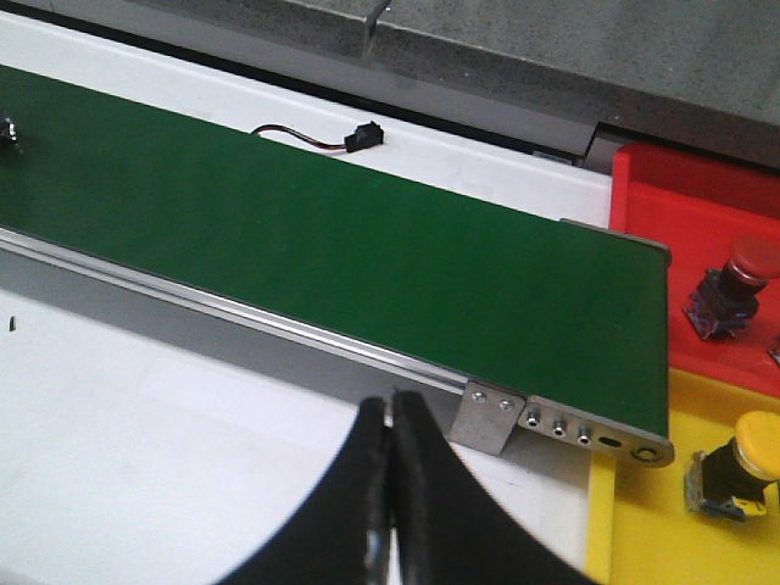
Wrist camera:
- L/R offset to the red button at (757, 255): right: 245 millimeters
- jaw alignment to the yellow tray at (646, 539): right: 147 millimeters / down: 195 millimeters
- fingertips to the green conveyor at (527, 304): 270 millimeters
- the yellow button at (759, 425) sideways distance from gripper: right: 195 millimeters
- fingertips to the yellow button at (759, 425) along approach axis: 179 millimeters
